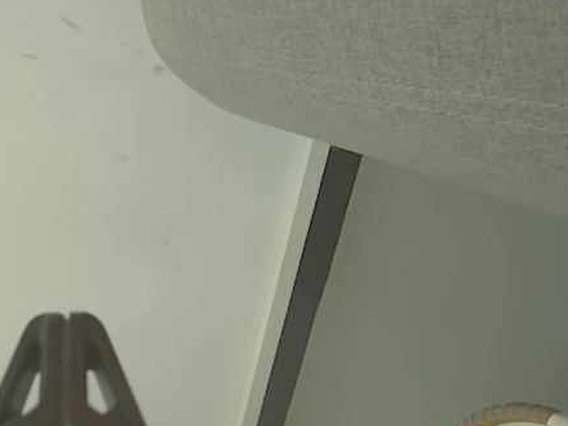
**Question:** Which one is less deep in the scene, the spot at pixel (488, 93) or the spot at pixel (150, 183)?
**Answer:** spot at pixel (488, 93)

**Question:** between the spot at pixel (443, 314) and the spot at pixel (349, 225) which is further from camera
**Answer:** spot at pixel (349, 225)

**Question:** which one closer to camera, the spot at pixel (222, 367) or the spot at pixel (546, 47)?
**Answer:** spot at pixel (546, 47)

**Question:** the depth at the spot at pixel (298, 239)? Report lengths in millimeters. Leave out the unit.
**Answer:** 757

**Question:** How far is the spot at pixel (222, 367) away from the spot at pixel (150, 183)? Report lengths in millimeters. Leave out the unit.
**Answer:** 255

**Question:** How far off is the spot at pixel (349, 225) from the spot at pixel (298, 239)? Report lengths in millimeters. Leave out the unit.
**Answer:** 77

